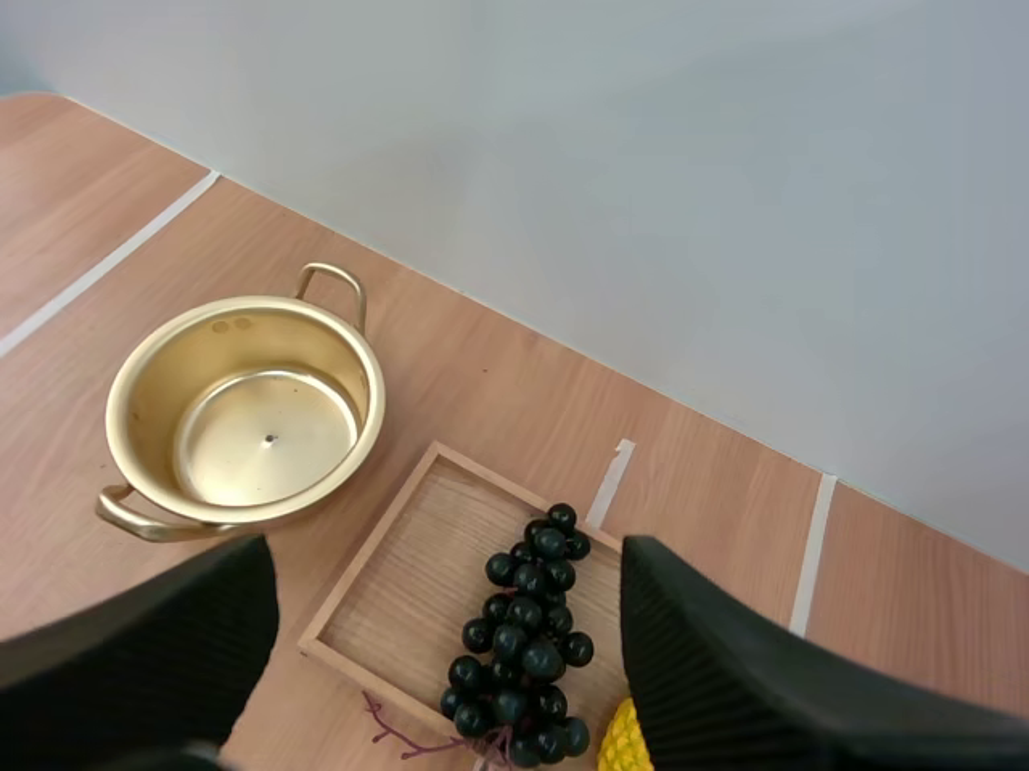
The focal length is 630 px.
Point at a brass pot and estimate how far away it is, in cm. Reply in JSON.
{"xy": [245, 410], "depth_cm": 45.4}
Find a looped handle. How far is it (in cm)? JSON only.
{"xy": [312, 269], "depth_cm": 43.7}
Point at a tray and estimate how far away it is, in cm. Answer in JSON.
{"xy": [394, 614], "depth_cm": 40.0}
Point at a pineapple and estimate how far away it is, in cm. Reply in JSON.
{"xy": [627, 739], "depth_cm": 34.2}
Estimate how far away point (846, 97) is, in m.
0.303
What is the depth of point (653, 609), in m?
0.095
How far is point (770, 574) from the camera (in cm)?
46.4
